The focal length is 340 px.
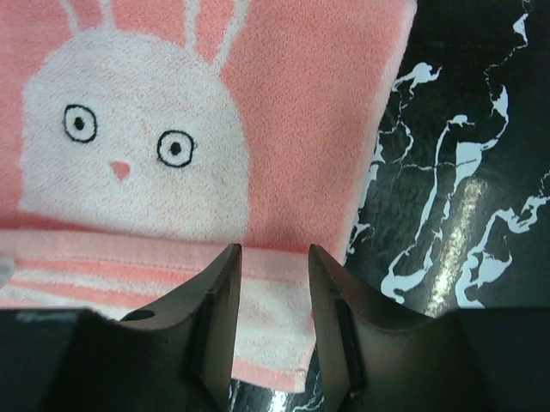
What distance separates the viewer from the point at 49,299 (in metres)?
0.190

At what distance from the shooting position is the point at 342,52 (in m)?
0.151

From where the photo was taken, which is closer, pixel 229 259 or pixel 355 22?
pixel 229 259

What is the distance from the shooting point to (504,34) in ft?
0.506

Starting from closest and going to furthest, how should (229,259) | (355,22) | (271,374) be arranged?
(229,259) < (355,22) < (271,374)

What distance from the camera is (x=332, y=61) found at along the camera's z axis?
0.500ft

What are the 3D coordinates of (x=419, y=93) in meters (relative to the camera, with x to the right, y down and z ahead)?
(0.069, -0.057, 0.164)

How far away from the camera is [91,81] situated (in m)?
0.169

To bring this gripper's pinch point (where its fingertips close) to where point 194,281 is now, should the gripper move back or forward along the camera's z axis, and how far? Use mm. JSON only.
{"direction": "back", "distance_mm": 49}

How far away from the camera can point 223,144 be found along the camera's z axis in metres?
0.169

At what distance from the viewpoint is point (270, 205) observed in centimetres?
17.4

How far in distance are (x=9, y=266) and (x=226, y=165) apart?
132 millimetres

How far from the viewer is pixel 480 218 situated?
0.572 feet

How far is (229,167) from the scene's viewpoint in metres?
0.171

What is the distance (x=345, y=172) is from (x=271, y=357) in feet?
0.387

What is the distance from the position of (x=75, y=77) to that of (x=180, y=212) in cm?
8.6

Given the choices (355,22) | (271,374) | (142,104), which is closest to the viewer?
(355,22)

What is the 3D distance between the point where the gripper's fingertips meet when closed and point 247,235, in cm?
3.4

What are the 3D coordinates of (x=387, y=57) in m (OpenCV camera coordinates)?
(0.049, -0.069, 0.151)

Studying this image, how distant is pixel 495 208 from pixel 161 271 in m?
0.181

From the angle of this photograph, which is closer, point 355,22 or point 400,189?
point 355,22

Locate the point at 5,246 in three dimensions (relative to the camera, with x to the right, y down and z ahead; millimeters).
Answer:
(-149, 20, 182)

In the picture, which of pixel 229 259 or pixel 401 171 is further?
pixel 401 171

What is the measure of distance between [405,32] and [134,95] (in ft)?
0.433

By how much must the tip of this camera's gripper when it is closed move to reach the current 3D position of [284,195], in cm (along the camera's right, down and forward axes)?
(0.5, -2.7, 2.2)

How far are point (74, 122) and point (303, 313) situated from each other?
0.160m

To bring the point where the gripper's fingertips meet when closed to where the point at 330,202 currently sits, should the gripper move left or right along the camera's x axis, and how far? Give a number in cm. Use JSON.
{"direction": "right", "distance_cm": 2.8}
